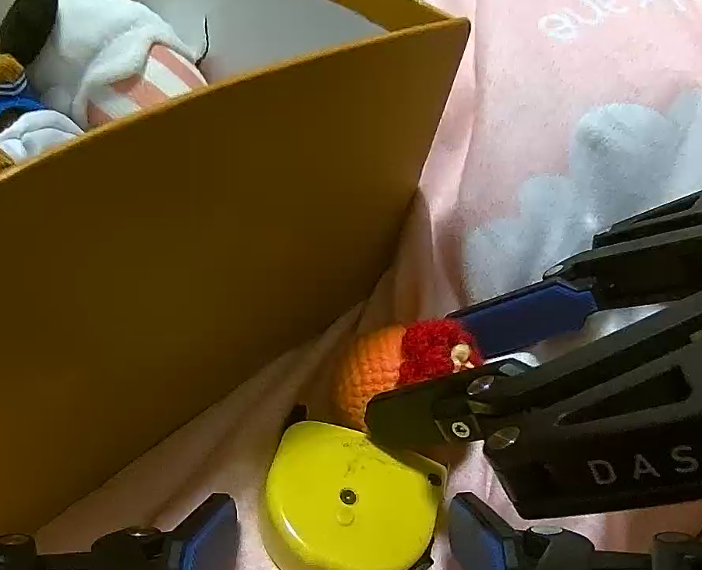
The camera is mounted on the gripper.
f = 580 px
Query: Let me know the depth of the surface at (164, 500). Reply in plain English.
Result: Depth: 15.9 cm.
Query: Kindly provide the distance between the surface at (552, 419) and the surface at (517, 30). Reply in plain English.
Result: Somewhere around 17.4 cm.
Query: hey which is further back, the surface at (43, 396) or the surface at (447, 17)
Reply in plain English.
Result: I'd go with the surface at (447, 17).
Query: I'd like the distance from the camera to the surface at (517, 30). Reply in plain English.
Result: Estimated at 20.9 cm.
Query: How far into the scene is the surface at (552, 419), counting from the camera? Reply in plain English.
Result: Looks like 9.3 cm.
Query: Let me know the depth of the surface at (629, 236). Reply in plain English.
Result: That's 15.6 cm.
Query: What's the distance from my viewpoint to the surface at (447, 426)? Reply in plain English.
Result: 13.7 cm from the camera.
